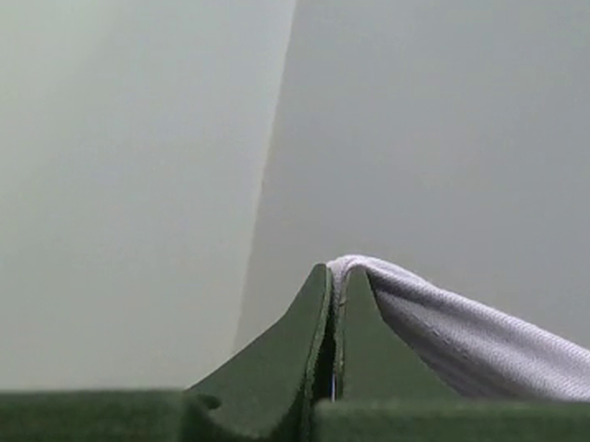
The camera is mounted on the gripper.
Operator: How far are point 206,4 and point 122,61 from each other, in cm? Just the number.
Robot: 13
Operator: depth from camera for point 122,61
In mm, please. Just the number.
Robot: 652
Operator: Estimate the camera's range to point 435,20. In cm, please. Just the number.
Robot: 71
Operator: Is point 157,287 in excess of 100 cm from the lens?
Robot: No
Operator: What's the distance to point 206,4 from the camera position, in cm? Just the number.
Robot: 72
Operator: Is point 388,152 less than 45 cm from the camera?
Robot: No
